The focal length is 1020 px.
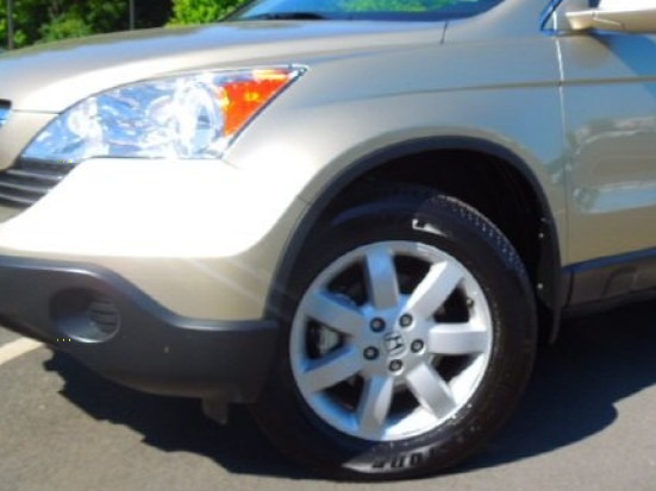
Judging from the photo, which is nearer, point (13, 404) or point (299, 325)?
point (299, 325)

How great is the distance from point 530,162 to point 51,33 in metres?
58.4

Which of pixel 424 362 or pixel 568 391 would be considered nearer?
pixel 424 362

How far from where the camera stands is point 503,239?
301 cm

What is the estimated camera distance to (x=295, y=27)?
3.14 m

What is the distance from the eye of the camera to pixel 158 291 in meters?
2.56

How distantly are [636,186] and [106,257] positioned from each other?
5.76ft

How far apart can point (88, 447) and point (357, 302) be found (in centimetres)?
98

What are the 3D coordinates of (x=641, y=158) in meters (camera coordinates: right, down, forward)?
(1.04, -0.29, 3.33)

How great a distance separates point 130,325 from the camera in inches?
102

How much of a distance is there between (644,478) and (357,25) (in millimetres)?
1585

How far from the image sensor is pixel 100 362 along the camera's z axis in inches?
105

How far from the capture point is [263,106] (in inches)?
103

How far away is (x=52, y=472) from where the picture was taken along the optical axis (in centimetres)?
304

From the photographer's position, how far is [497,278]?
295cm

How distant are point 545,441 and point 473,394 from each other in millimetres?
428

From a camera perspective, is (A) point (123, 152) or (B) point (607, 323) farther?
(B) point (607, 323)

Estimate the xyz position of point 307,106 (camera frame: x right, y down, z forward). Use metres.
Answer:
(-0.05, -0.36, 2.66)

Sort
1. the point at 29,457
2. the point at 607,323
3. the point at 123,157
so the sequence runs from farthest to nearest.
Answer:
the point at 607,323 → the point at 29,457 → the point at 123,157

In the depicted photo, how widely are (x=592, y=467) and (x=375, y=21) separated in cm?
151

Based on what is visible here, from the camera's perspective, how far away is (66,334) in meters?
2.67

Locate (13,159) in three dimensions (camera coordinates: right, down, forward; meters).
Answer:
(-0.84, -0.23, 2.84)

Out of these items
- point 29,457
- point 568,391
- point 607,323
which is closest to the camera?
point 29,457
